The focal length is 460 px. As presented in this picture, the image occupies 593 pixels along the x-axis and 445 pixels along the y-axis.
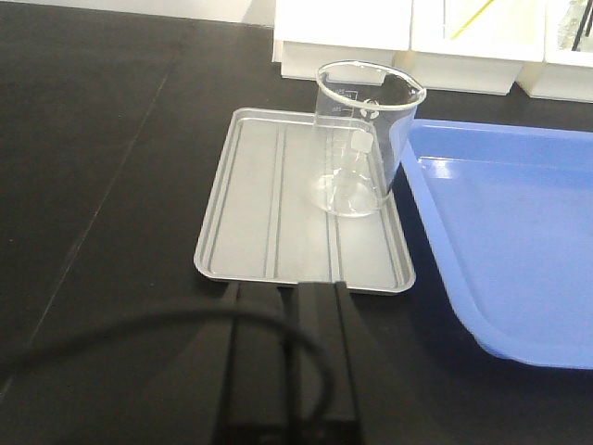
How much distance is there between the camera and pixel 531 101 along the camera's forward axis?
57.4 centimetres

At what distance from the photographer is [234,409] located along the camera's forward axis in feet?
0.231

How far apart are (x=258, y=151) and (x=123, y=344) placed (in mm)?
218

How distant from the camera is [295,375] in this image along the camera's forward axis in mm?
80

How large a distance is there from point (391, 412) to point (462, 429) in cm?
19.9

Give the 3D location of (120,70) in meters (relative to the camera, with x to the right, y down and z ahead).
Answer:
(-0.194, -0.157, 0.538)

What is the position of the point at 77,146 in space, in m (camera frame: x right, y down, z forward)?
(-0.182, -0.050, 0.400)

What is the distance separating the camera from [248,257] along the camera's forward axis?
308mm

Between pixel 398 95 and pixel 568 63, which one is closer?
pixel 398 95

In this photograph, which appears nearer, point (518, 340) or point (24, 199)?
point (518, 340)

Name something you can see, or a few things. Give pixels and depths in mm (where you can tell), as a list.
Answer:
- flat tray (259,213): 346 mm
- beaker (363,139)

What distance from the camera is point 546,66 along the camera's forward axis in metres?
0.549

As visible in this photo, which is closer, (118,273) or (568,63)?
(118,273)

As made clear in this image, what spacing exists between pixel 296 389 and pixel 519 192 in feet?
1.267

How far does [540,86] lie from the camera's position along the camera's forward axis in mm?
572

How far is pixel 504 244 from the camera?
34.5 cm

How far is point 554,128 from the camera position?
0.521 m

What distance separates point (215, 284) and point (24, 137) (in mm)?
244
